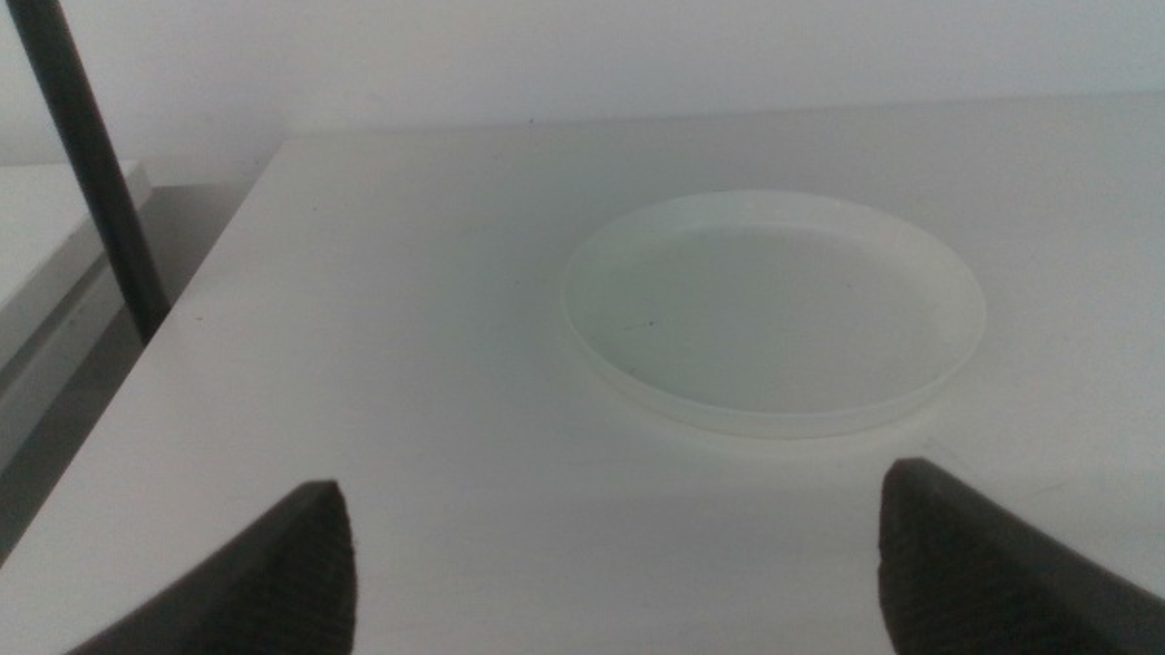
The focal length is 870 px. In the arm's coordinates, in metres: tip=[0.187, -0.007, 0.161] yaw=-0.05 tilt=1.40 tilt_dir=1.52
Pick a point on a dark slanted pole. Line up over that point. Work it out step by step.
Dark slanted pole: at (89, 148)
Spot straight below the gripper: below the image
Offset right in the image: about -0.238 m
Offset up in the image: about 0.305 m
Image right, in the arm's axes = (cos(yaw), sin(yaw)) = (cos(-0.05), sin(-0.05)) = (0.999, -0.050)
Image up, in the arm's axes = (-sin(yaw), cos(yaw)) = (0.050, 0.999)
Move = offset right * image right + offset up * image up = -0.238 * (0.999, -0.050) + 0.305 * (0.050, 0.999) = (-0.223, 0.317) m
Goal = tip + move = (0.187, -0.007) + (-0.223, 0.317) = (-0.036, 0.310) m
Length of the move = sqrt((-0.223)^2 + 0.317^2) = 0.388 m
Lined up before the move (within 0.02 m)? 0.388 >= 0.02, so no
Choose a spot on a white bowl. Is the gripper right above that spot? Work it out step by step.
White bowl: at (776, 311)
Spot straight below the gripper: below the image
Offset right in the image: about 0.081 m
Offset up in the image: about 0.259 m
Image right, in the arm's axes = (cos(yaw), sin(yaw)) = (cos(-0.05), sin(-0.05)) = (0.999, -0.050)
Image up, in the arm's axes = (-sin(yaw), cos(yaw)) = (0.050, 0.999)
Move = offset right * image right + offset up * image up = 0.081 * (0.999, -0.050) + 0.259 * (0.050, 0.999) = (0.094, 0.255) m
Goal = tip + move = (0.187, -0.007) + (0.094, 0.255) = (0.281, 0.248) m
Length of the move = sqrt(0.094^2 + 0.255^2) = 0.272 m
Lined up (within 0.02 m)? 0.272 >= 0.02, so no
